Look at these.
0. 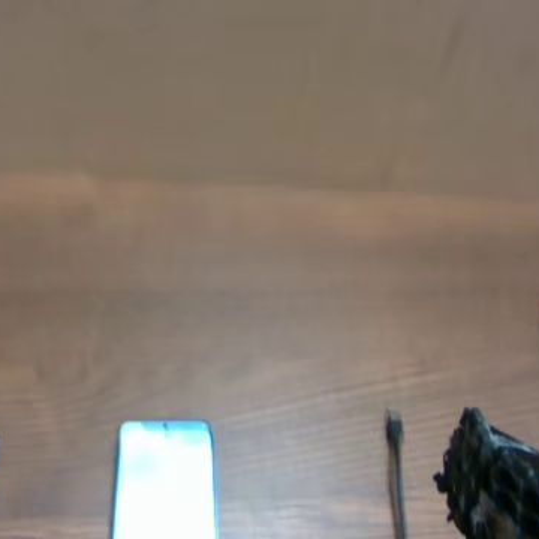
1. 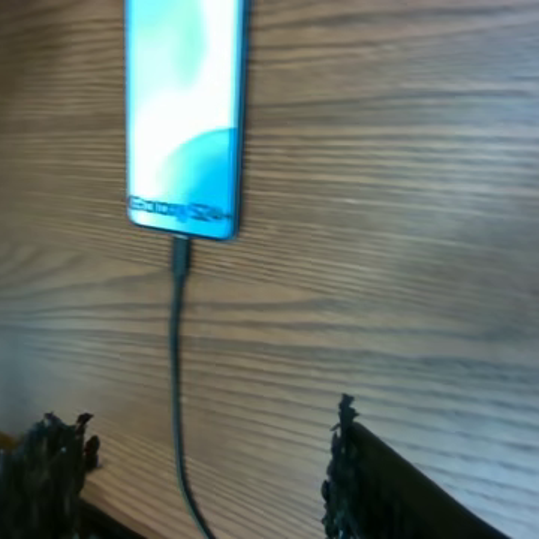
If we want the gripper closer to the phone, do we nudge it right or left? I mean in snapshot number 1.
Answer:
left
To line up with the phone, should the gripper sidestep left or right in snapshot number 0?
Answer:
left
